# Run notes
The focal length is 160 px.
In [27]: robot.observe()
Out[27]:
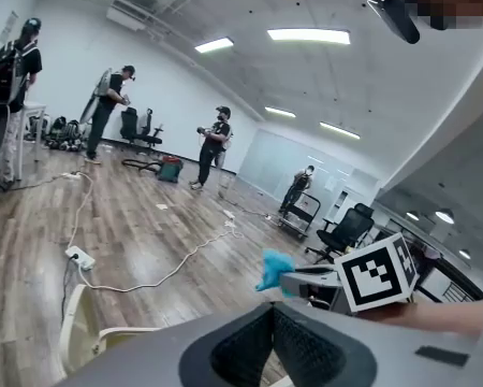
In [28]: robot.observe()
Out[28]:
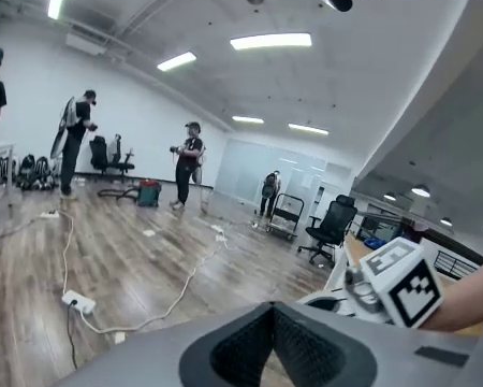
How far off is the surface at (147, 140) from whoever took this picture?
4.37 meters
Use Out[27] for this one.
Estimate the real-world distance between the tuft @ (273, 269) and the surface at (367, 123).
5.22 meters
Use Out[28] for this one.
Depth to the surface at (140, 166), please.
4.39 meters
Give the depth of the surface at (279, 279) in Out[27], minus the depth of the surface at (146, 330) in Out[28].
-0.38 meters
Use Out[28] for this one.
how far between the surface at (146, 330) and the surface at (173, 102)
5.47 meters
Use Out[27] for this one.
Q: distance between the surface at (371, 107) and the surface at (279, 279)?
4.69 meters
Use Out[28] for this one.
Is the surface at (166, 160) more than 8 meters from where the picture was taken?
no
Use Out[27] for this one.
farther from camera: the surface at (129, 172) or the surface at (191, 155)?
the surface at (191, 155)
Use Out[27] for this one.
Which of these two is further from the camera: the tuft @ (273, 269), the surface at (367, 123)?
the surface at (367, 123)
